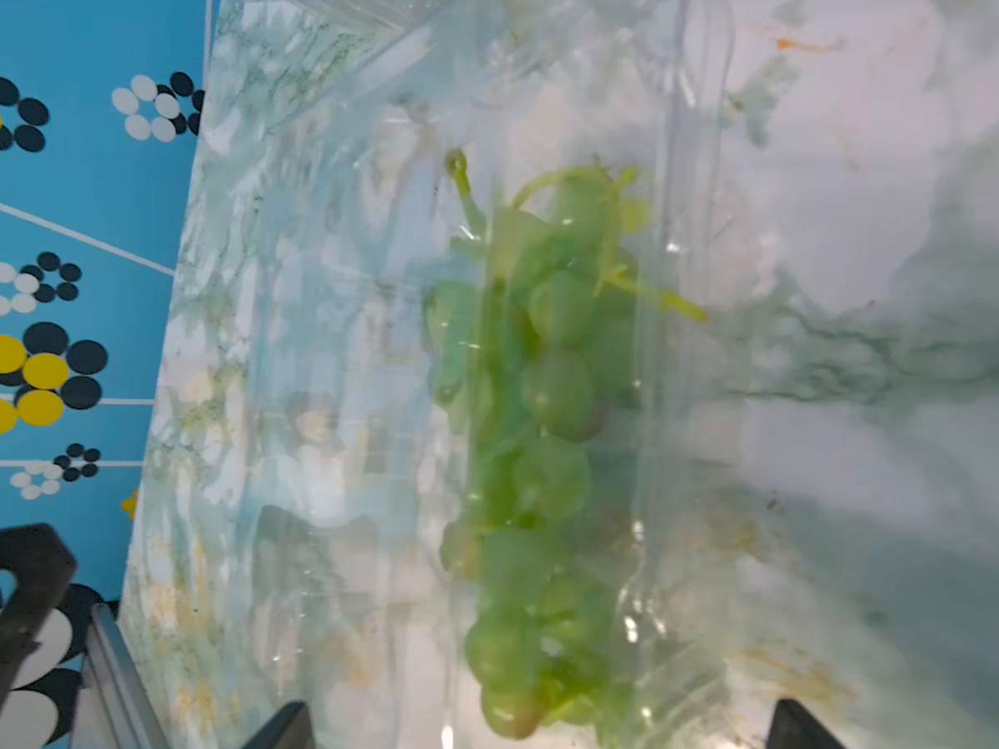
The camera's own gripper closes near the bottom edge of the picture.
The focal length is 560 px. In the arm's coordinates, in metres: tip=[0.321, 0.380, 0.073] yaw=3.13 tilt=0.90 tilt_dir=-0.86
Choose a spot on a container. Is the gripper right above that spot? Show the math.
Container: at (440, 593)
Spot straight below the gripper: (687, 660)
Gap right in the image ≈ -0.094 m
Gap up in the image ≈ 0.008 m
Image right, in the arm's axes = (cos(yaw), sin(yaw)) = (cos(3.13), sin(3.13)) = (-1.000, 0.012)
Image up, in the arm's axes = (-sin(yaw), cos(yaw)) = (-0.012, -1.000)
Move = gap right · image right + gap up · image up = -0.094 · (-1.000, 0.012) + 0.008 · (-0.012, -1.000) = (0.094, -0.009) m
Target = tip + move = (0.321, 0.380) + (0.094, -0.009) = (0.415, 0.371) m
Length of the move = √(0.094² + (-0.009)²) = 0.094 m
Lined up (within 0.02 m)? 0.094 ≥ 0.02, so no
